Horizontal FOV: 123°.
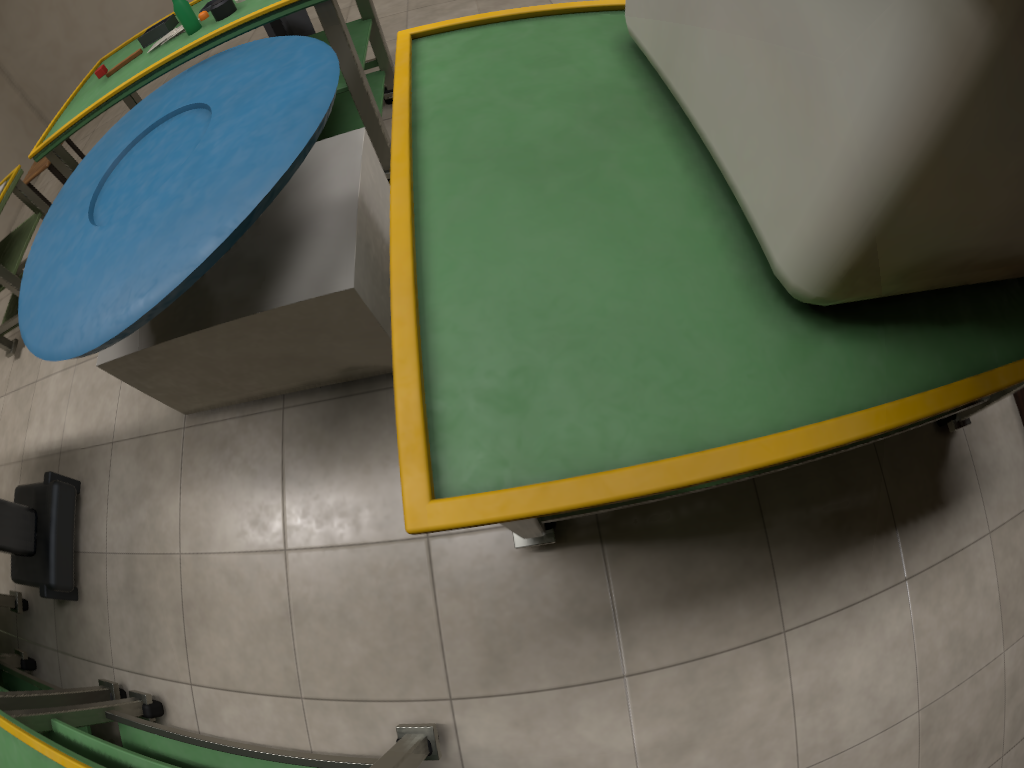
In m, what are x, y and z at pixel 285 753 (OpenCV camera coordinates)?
(-0.537, 0.876, 0.800)

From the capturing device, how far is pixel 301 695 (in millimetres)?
1068

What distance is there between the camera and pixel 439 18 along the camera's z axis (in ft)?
7.552

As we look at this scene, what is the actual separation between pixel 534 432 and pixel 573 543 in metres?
0.854

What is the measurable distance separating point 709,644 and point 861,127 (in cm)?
119.4

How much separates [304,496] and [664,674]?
1116 mm

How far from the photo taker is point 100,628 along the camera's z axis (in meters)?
1.162

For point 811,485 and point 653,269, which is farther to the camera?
point 811,485

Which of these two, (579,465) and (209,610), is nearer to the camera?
(579,465)

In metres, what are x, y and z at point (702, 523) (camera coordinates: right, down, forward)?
(0.502, 0.367, 1.150)

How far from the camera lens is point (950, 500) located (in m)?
1.041

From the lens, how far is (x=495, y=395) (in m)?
0.431

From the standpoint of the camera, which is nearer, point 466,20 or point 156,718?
point 466,20

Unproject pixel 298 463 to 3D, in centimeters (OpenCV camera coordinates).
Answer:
(-64.7, 24.1, 133.3)

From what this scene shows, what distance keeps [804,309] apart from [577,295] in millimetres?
244

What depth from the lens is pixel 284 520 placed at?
1270 mm

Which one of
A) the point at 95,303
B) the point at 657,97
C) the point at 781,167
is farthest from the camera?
the point at 95,303

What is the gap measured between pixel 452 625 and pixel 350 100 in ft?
6.539

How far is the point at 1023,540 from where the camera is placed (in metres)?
0.920

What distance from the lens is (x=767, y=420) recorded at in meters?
0.394

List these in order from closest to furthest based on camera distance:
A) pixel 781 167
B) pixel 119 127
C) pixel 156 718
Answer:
1. pixel 781 167
2. pixel 119 127
3. pixel 156 718

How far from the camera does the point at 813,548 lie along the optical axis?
1.078 meters

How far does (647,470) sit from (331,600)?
1.139 m
